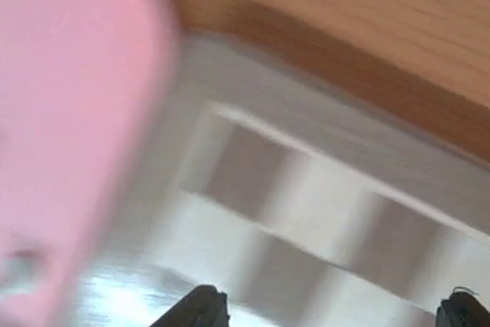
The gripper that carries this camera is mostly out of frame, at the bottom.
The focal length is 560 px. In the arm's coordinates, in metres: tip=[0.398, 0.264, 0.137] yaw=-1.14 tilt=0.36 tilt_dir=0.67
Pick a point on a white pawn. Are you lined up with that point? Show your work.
White pawn: pixel (19, 279)
Spot straight below the gripper: (363, 192)
Offset right in the image ≈ -0.145 m
Offset up in the image ≈ -0.045 m
Image right, in the arm's axes = (cos(yaw), sin(yaw)) = (cos(-1.14), sin(-1.14)) = (0.418, -0.909)
Image up, in the arm's axes = (-sin(yaw), cos(yaw)) = (0.909, 0.418)
Move = offset right × image right + offset up × image up = -0.145 × (0.418, -0.909) + (-0.045) × (0.909, 0.418) = (-0.102, 0.113) m
Target = tip + move = (0.398, 0.264) + (-0.102, 0.113) = (0.296, 0.377) m
Length of the move = √((-0.102)² + 0.113²) = 0.152 m
Lined up (within 0.02 m)? 0.152 ≥ 0.02, so no
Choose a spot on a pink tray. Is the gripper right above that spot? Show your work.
Pink tray: pixel (24, 41)
Spot straight below the gripper: (363, 192)
Offset right in the image ≈ -0.138 m
Offset up in the image ≈ 0.052 m
Image right, in the arm's axes = (cos(yaw), sin(yaw)) = (cos(-1.14), sin(-1.14)) = (0.418, -0.909)
Image up, in the arm's axes = (-sin(yaw), cos(yaw)) = (0.909, 0.418)
Move = offset right × image right + offset up × image up = -0.138 × (0.418, -0.909) + 0.052 × (0.909, 0.418) = (-0.010, 0.147) m
Target = tip + move = (0.398, 0.264) + (-0.010, 0.147) = (0.388, 0.411) m
Length of the move = √((-0.010)² + 0.147²) = 0.147 m
Lined up (within 0.02 m)? 0.147 ≥ 0.02, so no
